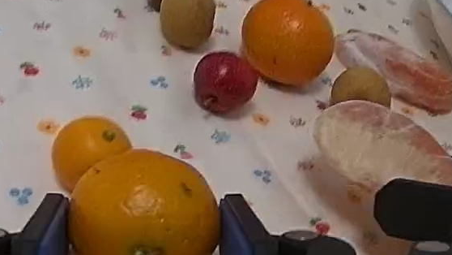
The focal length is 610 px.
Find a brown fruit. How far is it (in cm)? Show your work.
Pixel: (186, 15)
Edges: (159, 15), (214, 15)
Size in pixels = 214 - 159 = 55 px
True size ≈ 2.4 cm
Depth = focal length * true size / size in pixels = 610 * 2.4 / 55 = 26.6 cm
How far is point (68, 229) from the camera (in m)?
0.144
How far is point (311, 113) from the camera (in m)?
0.258
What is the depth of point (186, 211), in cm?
13.9
